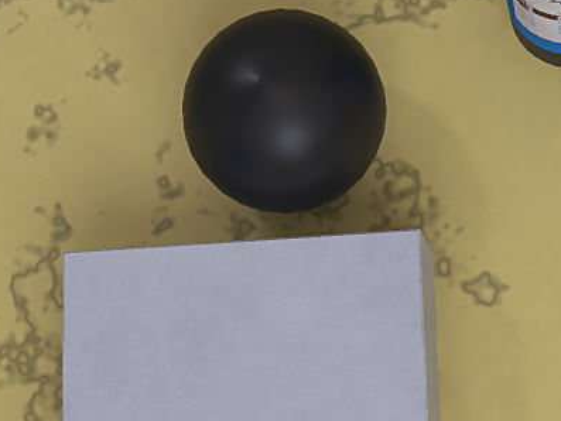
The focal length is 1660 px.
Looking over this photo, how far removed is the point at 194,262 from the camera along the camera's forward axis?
0.530 metres

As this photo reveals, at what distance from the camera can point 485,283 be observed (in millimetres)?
552

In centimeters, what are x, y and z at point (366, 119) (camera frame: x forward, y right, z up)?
(52.3, 2.7, 2.9)

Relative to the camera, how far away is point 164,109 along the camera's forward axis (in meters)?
0.588

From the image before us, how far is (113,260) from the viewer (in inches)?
21.08

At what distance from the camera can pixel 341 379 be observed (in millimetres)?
512

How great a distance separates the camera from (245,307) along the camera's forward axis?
20.61 inches

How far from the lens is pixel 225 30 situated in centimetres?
53.4

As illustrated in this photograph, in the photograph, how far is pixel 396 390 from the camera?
508 millimetres

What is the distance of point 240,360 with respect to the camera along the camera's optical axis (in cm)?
52.0
